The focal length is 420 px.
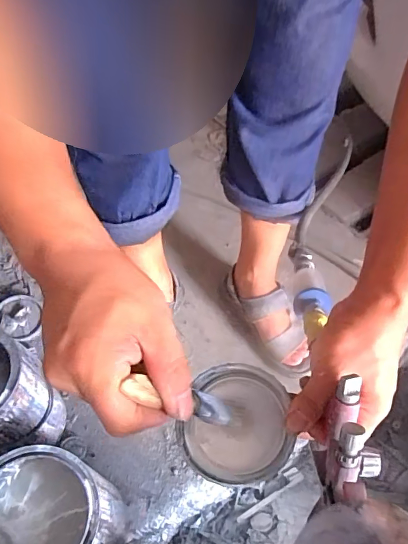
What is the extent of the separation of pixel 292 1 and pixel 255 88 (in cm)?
9.5

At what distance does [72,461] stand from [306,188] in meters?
0.501

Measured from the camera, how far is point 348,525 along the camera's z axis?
0.191m

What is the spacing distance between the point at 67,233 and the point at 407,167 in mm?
221

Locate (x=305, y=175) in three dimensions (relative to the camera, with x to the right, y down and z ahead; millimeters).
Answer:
(146, -130, 641)

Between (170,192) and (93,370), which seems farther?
(170,192)

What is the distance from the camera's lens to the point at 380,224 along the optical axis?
30.8 cm

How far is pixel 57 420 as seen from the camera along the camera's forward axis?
67.1cm

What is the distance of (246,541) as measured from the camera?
75.7 centimetres

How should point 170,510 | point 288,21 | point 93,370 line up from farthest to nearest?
1. point 170,510
2. point 288,21
3. point 93,370

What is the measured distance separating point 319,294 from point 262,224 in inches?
11.37

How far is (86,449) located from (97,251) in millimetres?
541

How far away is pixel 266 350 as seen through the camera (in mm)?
762

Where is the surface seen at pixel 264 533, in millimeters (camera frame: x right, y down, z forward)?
(125, 533, 762)

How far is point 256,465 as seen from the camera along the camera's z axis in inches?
12.52

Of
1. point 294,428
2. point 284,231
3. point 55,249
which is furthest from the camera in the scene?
point 284,231

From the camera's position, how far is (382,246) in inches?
11.88

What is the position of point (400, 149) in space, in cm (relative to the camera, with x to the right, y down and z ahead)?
(13.2, -7.7, 30.2)

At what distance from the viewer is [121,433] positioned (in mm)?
213

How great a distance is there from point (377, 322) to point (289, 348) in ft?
1.467

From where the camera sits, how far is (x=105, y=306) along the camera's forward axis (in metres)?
0.219

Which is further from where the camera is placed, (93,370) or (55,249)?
(55,249)
